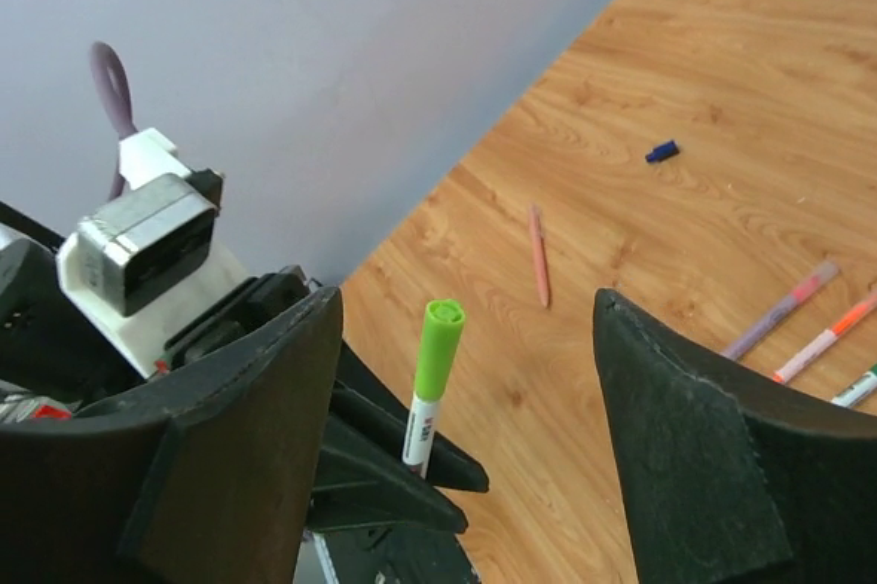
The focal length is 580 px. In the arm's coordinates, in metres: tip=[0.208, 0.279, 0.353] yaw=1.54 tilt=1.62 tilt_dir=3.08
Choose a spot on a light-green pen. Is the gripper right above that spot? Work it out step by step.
Light-green pen: pixel (443, 320)
Going straight down, the gripper lands at: (748, 573)
Offset right in the image ≈ -0.012 m
Offset up in the image ≈ 0.009 m
Image right, in the arm's axes = (cos(yaw), sin(yaw)) = (cos(1.54), sin(1.54)) = (0.031, 1.000)
Image up, in the arm's axes = (-sin(yaw), cos(yaw)) = (-1.000, 0.031)
Move = offset right * image right + offset up * image up = -0.012 * (0.031, 1.000) + 0.009 * (-1.000, 0.031) = (-0.009, -0.012) m
Target = tip + move = (0.208, 0.279) + (-0.009, -0.012) = (0.199, 0.267) m
Length of the move = sqrt((-0.009)^2 + (-0.012)^2) = 0.015 m
Lined up (within 0.02 m)? 0.015 < 0.02, so yes
